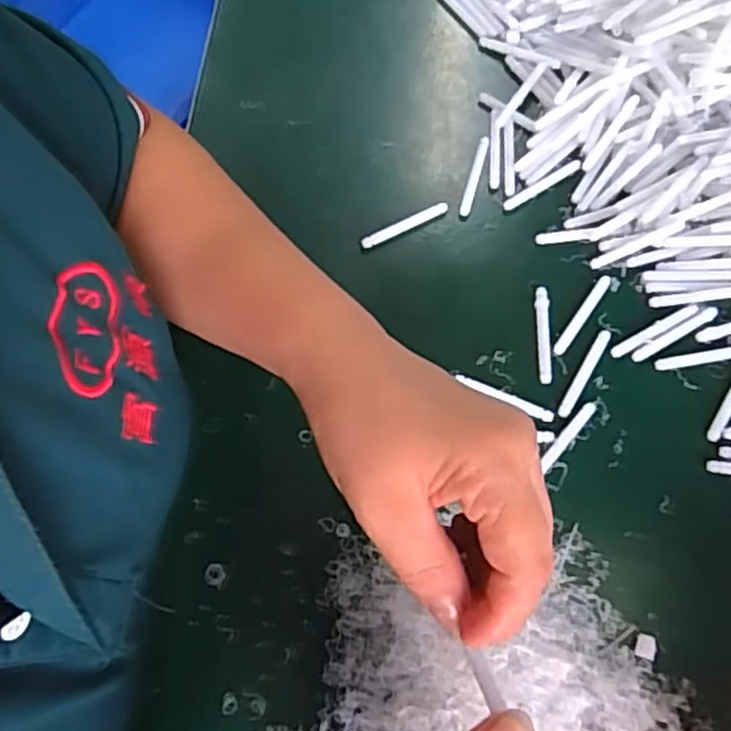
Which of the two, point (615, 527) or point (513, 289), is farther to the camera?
point (513, 289)

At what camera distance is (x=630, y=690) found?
341 millimetres

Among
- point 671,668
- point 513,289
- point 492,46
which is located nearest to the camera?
point 671,668

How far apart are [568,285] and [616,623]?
0.635ft

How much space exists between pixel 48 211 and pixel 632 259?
0.33 meters

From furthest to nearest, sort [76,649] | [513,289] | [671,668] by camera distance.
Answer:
[513,289] > [671,668] > [76,649]

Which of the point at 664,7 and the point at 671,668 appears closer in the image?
the point at 671,668

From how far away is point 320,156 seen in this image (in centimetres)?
46.4

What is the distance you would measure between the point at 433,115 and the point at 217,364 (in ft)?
0.72

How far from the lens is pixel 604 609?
367 mm

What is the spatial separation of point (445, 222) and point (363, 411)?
0.22 m

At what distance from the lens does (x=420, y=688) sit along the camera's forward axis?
1.098 feet

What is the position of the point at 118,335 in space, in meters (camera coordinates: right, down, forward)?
(-0.093, -0.011, 0.265)

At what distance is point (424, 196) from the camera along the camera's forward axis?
0.45 meters

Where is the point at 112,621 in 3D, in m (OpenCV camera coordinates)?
(-0.093, 0.094, 0.260)

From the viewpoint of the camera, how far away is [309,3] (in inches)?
19.73

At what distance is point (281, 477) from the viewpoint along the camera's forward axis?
0.40 m

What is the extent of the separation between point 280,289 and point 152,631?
19.7cm

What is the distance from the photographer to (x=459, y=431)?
25.1 centimetres

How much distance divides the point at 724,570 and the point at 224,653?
0.27m

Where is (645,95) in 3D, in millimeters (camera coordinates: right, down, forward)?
(181, -174, 455)

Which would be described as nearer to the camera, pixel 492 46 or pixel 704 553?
pixel 704 553

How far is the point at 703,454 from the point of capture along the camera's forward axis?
395 mm
